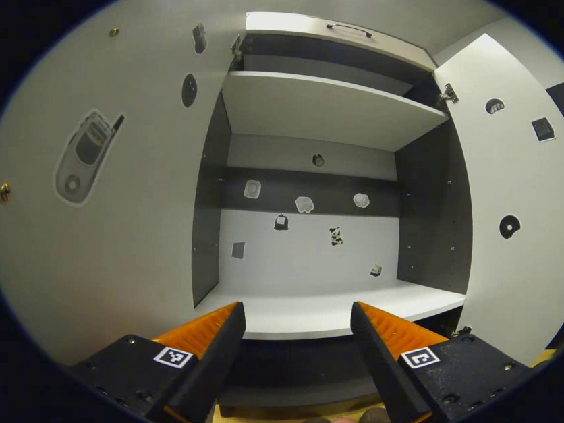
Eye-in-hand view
**dist the surface at 235,161 to the surface at 241,326 (cm)?**
44.6 centimetres

**What distance separates the surface at 198,330 from the camera (cm)?**
10.4 centimetres

**Is it the surface at 241,326 or the surface at 290,76 that's closer to the camera?**
the surface at 241,326

